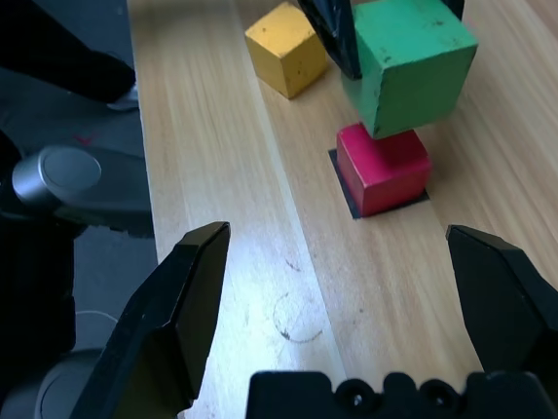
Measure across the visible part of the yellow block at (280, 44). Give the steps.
Actual size ≈ 5.4 cm
Edge pixels: (261, 18), (309, 83)
Size in pixels = √((309 − 261)² + (83 − 18)²) = 81 px
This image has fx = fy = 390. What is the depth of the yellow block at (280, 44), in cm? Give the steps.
Depth = focal length × actual size ÷ size in pixels = 390 × 5.4 ÷ 81 = 26.0 cm
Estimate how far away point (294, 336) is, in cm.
20.8
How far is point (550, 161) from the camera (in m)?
0.238
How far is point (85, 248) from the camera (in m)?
1.047
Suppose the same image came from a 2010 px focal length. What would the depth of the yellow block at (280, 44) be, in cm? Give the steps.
Depth = focal length × actual size ÷ size in pixels = 2010 × 5.4 ÷ 81 = 134.0 cm
